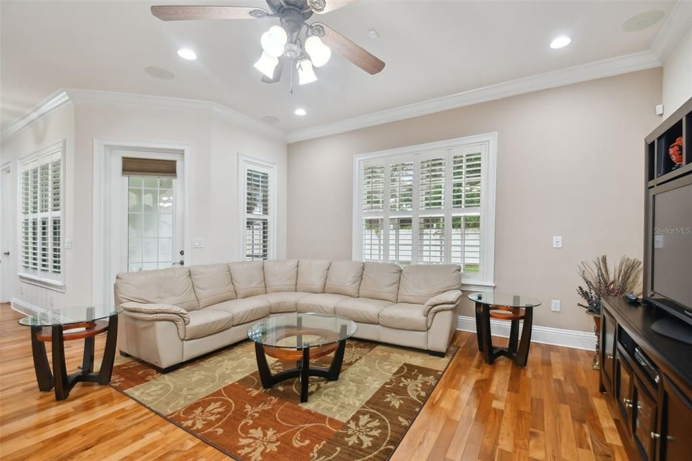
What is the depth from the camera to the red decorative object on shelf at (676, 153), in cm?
210.7
